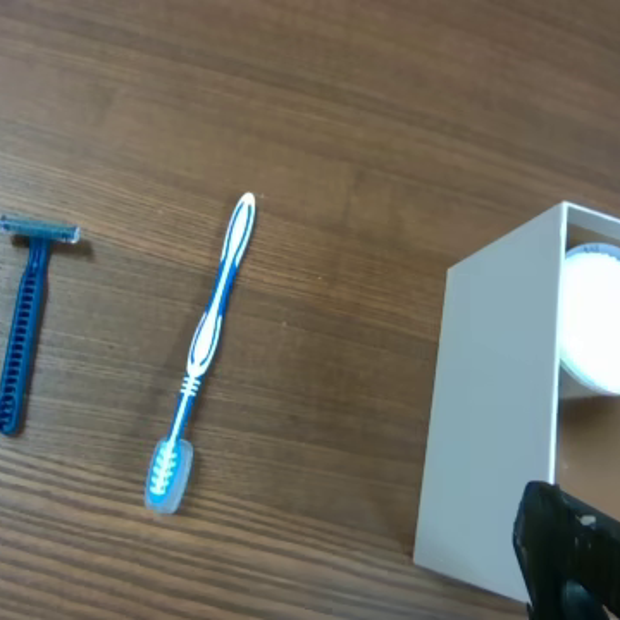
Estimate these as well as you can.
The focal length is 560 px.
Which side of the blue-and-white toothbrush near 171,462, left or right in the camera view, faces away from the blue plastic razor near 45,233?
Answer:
Right.
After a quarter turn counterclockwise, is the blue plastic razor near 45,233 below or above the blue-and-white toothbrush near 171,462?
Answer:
Below.
